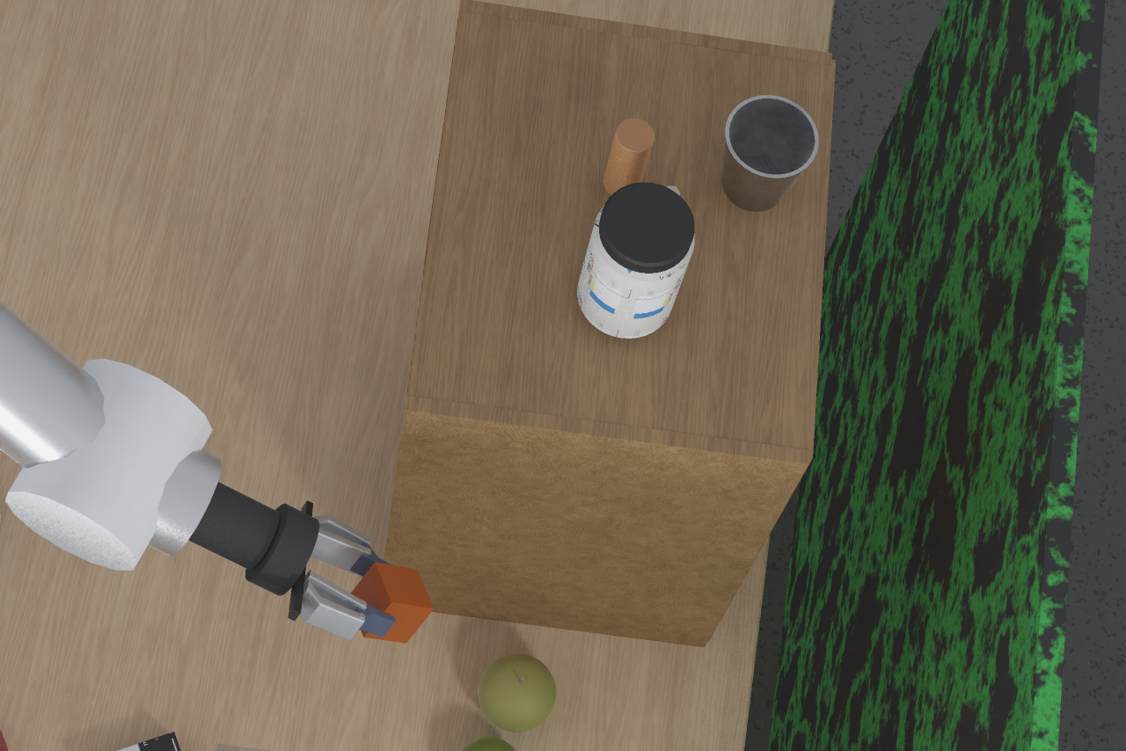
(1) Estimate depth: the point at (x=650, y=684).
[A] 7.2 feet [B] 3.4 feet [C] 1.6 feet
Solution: [A] 7.2 feet
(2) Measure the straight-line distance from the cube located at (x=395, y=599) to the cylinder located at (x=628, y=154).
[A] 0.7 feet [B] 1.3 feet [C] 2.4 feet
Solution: [B] 1.3 feet
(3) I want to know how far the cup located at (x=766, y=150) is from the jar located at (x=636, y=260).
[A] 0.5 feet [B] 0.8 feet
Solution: [B] 0.8 feet
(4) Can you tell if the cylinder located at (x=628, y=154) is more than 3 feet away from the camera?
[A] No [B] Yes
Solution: [B] Yes
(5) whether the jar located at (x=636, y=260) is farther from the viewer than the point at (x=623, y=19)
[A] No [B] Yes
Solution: [A] No
